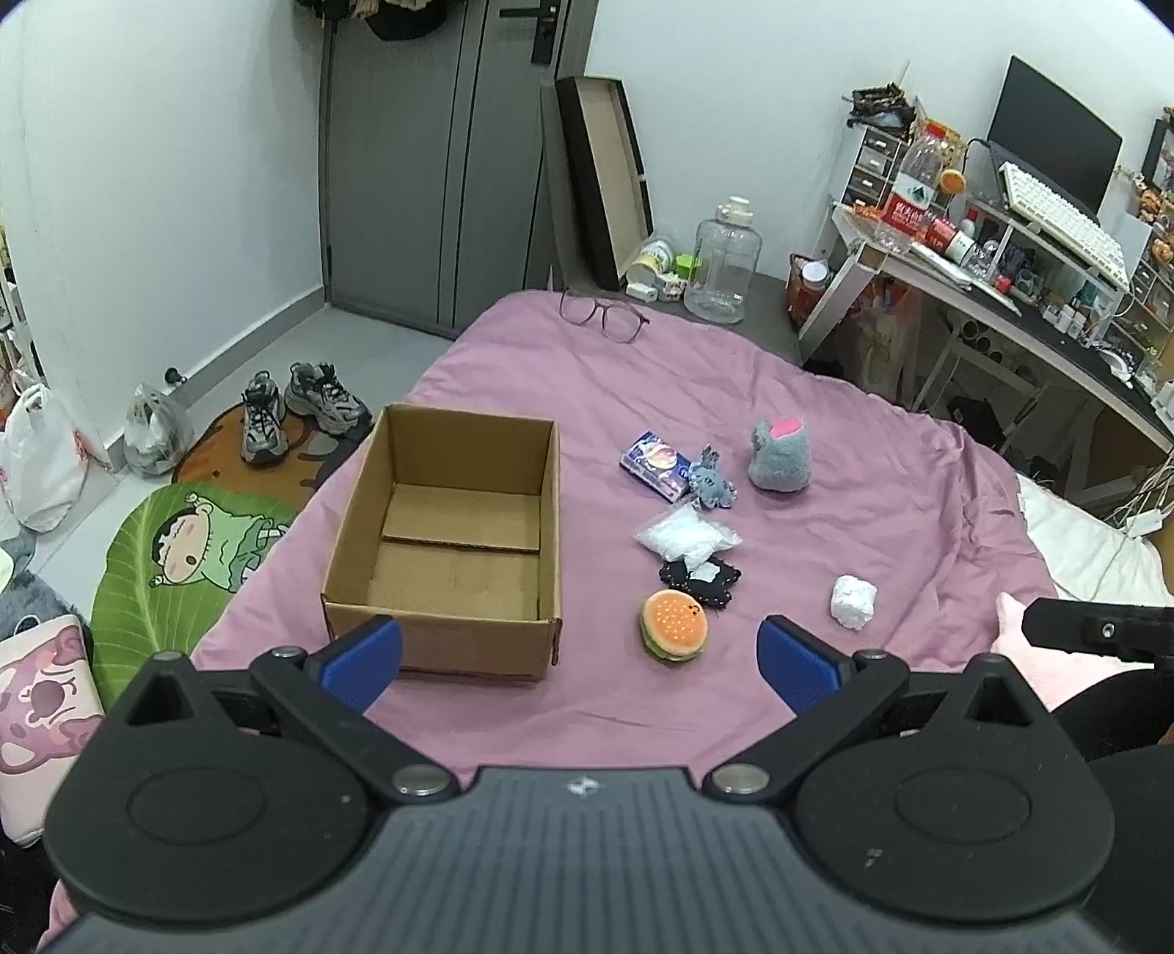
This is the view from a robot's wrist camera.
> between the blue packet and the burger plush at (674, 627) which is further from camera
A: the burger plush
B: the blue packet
B: the blue packet
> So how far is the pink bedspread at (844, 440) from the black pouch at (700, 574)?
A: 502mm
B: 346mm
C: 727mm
B: 346mm
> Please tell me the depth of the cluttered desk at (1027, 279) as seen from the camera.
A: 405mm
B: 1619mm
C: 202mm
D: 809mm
D: 809mm
